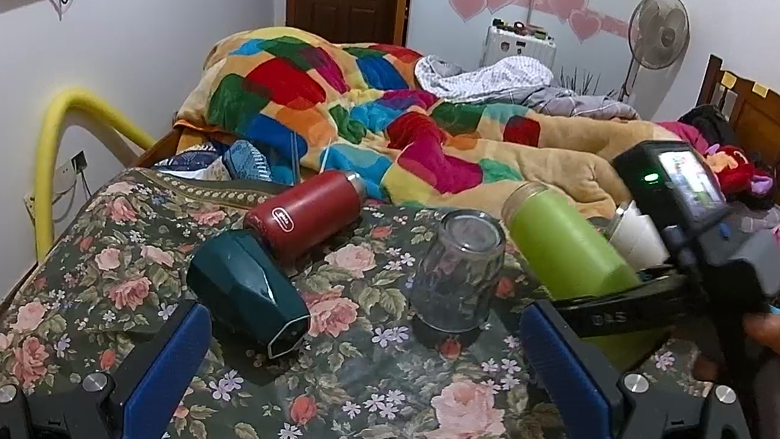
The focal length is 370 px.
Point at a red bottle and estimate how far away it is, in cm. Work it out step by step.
Location: (312, 210)
Opposite edges: (293, 187), (327, 238)
Size in pixels = √((327 − 293)² + (238 − 187)²) = 61 px
True size ≈ 5.8 cm
Depth = focal length × true size / size in pixels = 370 × 5.8 / 61 = 35.2 cm
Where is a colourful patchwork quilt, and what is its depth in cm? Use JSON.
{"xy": [286, 91], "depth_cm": 72.8}
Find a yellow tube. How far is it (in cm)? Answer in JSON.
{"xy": [81, 98], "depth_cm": 95.5}
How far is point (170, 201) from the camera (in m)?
0.549
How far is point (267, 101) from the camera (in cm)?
70.5
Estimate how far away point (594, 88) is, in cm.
193.7
